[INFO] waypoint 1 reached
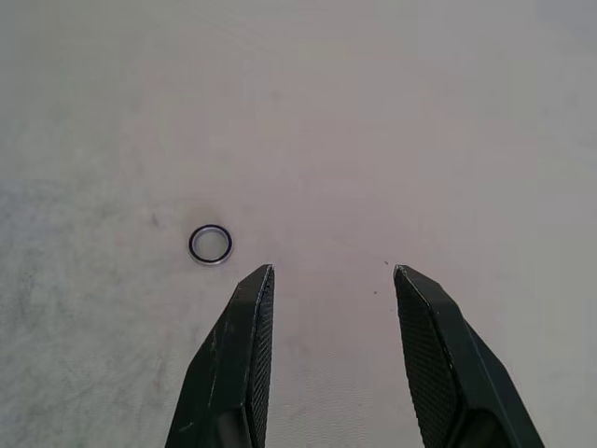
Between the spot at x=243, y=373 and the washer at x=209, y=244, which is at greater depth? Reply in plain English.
Probably the washer at x=209, y=244.
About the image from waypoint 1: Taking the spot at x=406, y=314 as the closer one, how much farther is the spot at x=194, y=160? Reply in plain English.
The spot at x=194, y=160 sits 0.094m further back.
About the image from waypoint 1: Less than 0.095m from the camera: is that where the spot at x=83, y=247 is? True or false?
False
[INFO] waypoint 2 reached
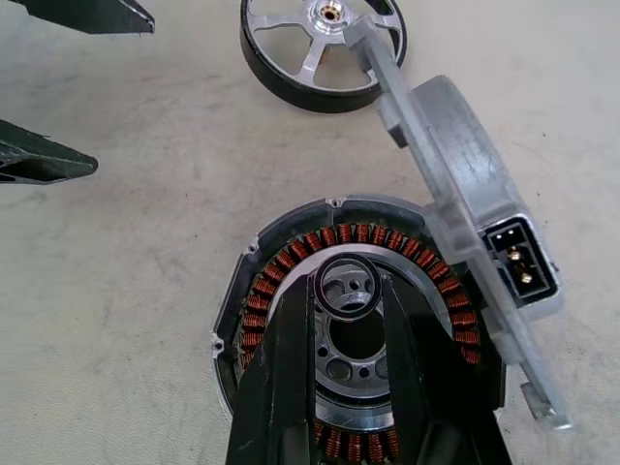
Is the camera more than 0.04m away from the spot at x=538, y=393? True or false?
True
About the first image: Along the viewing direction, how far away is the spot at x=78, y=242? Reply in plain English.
Approximately 0.158m.
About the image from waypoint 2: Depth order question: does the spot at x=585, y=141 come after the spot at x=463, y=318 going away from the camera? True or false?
True
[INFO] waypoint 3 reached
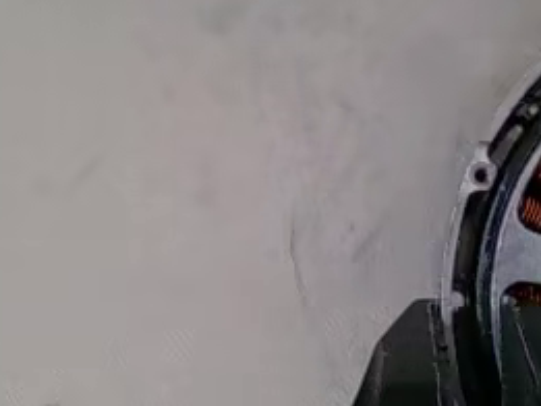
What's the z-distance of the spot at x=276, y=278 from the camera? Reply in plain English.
0.144m, roughly.
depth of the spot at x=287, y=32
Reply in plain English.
0.150m from the camera.
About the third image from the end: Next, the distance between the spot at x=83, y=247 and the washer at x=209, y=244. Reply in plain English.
About 0.053m, straight-line.
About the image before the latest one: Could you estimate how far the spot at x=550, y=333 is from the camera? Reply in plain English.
Maybe 0.139m.
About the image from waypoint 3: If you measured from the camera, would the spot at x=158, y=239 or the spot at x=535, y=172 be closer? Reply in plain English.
Pretty sure it's the spot at x=535, y=172.
